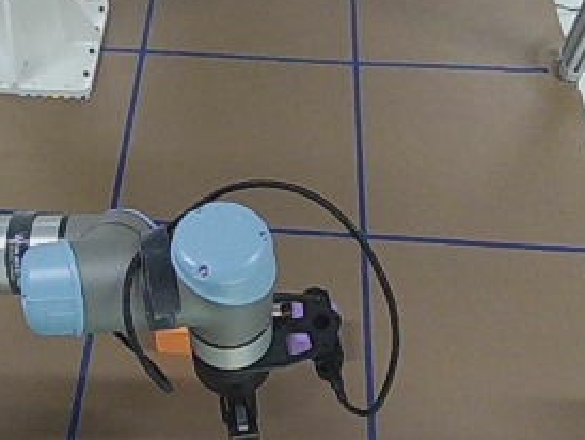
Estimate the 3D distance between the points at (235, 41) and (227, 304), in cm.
101.2
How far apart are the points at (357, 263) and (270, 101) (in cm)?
36.9
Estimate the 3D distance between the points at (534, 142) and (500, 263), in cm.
27.3
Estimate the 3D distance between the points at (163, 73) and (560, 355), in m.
0.818
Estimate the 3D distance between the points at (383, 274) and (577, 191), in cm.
37.2
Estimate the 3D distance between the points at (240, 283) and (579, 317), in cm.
77.8
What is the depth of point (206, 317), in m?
0.602
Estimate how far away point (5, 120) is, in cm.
137.5
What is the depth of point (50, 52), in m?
1.438
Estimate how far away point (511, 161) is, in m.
1.326
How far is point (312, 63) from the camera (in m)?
1.457
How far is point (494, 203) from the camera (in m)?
1.273
